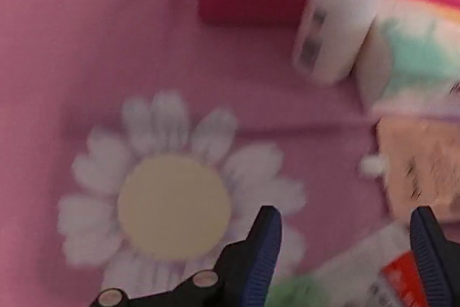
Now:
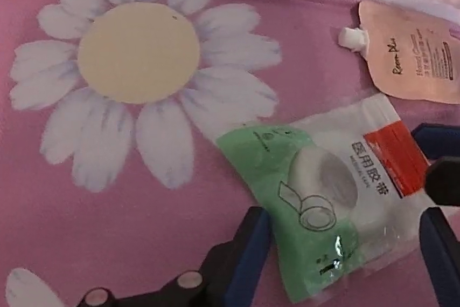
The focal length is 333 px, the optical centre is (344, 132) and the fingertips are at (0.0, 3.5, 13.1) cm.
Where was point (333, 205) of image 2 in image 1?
out of view
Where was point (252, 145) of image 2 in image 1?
[281, 303]
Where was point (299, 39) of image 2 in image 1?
[321, 176]
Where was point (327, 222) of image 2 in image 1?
out of view
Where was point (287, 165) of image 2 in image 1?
out of view
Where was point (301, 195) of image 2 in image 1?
out of view
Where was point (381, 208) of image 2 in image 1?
out of view
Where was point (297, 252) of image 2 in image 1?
out of view
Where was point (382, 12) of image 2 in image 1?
[400, 130]
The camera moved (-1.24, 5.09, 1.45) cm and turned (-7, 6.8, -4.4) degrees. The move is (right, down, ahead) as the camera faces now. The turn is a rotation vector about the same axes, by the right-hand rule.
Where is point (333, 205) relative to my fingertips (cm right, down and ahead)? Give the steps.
Same point in image 1: out of view, so can't triangulate
Depth ~ 12.7 cm
Right of the camera = (x - centre x) * depth / focal length = (333 - 344) * 12.7 / 333 = -0.4 cm
Down from the camera = (y - centre y) * depth / focal length = (205 - 132) * 12.7 / 333 = 2.8 cm
Offset = (right, down, depth) - fingertips = (-0.4, 2.8, 12.7) - (0.0, 3.5, 13.1) = (-0.4, -0.7, -0.4) cm
Between the fingers? yes
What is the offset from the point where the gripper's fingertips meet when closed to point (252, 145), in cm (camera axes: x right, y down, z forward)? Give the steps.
Same point in image 1: (281, 303)
Lens distortion: too large to triangulate
Depth ~ 12.7 cm
Right of the camera = (x - centre x) * depth / focal length = (252 - 344) * 12.7 / 333 = -3.5 cm
Down from the camera = (y - centre y) * depth / focal length = (145 - 132) * 12.7 / 333 = 0.5 cm
Offset = (right, down, depth) - fingertips = (-3.5, 0.5, 12.7) - (0.0, 3.5, 13.1) = (-3.5, -3.0, -0.4) cm
Between the fingers? no
